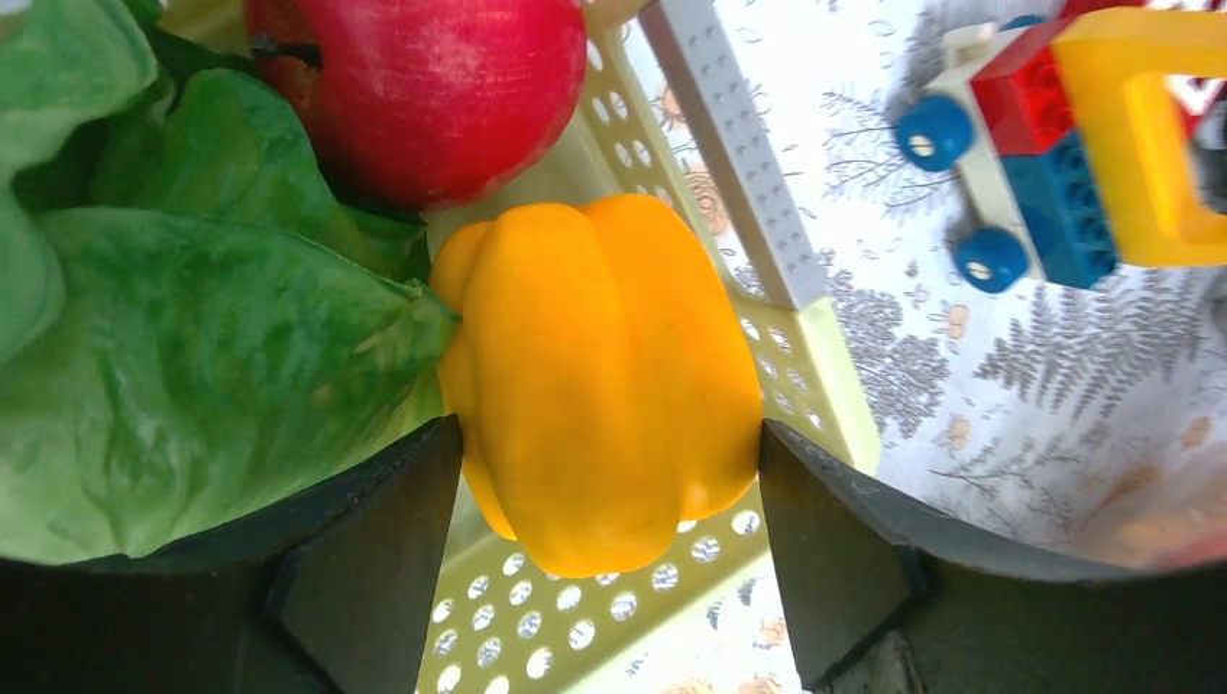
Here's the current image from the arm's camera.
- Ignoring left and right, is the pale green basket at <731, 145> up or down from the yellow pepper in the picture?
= up
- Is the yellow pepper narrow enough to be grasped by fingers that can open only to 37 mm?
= No
